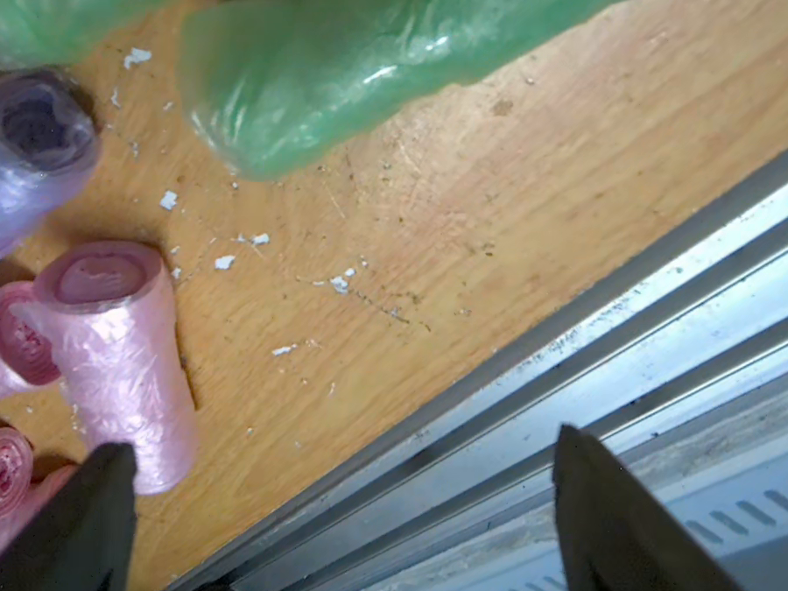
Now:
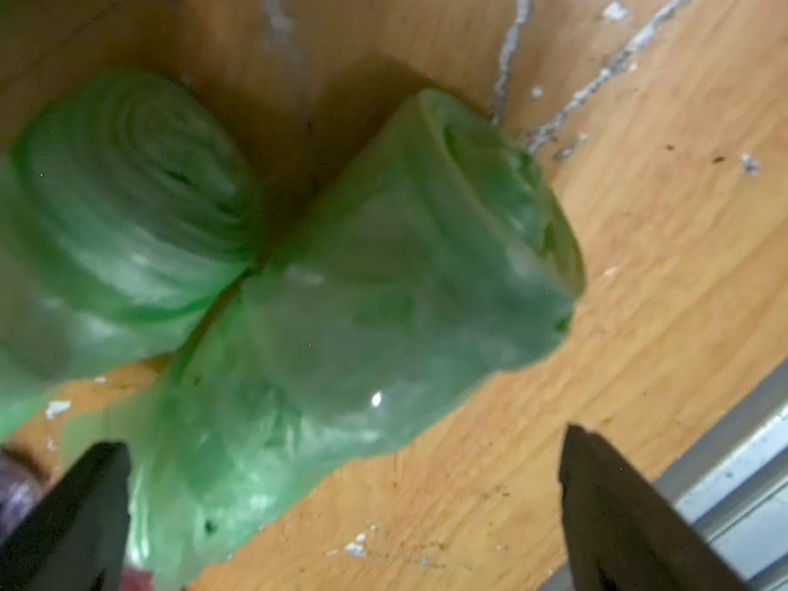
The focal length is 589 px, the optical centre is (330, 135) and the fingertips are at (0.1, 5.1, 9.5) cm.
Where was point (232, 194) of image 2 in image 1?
out of view
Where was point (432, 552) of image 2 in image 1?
[404, 304]
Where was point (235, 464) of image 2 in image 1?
[349, 49]
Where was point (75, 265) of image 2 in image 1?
out of view
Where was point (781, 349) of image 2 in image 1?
[761, 156]
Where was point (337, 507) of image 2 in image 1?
[342, 232]
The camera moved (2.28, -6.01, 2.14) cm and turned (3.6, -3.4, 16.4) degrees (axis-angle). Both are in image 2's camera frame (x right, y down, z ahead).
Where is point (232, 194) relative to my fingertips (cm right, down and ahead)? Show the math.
Match in image 1: out of view, so can't triangulate
Estimated depth ≈ 9.0 cm
Right of the camera = (x − centre x) × depth / focal length = (232 − 330) × 9.0 / 589 = -1.5 cm
Down from the camera = (y − centre y) × depth / focal length = (194 − 135) × 9.0 / 589 = 0.9 cm
Offset = (right, down, depth) − fingertips = (-1.5, 0.9, 9.0) − (0.1, 5.1, 9.5) = (-1.6, -4.2, -0.5) cm
Between the fingers? no
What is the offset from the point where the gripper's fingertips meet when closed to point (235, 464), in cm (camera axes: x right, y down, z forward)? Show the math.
Match in image 1: (349, 49)
Lens distortion: small
Without the rotation = (349, 49) rotated by (-3.6, 3.4, -16.4) degrees = (364, 79)
Parallax in y = 79 − 464 = -385 px
Pixels from centre = 79 − 135 = -56 px
Depth = (focal length × move down − pixels from centre × move ahead) / parallax = (589 × (-6.01) − (-56) × 2.14) / (-385) = (-3539.89 − (-119.84)) / (-385) = -3420.05 / (-385) = 8.9 cm
Right of the camera ≈ -1.5 cm
Down from the camera ≈ 4.6 cm
Offset = (right, down, depth) − fingertips = (-1.5, 4.6, 8.9) − (0.1, 5.1, 9.5) = (-1.6, -0.5, -0.6) cm
Between the fingers? yes
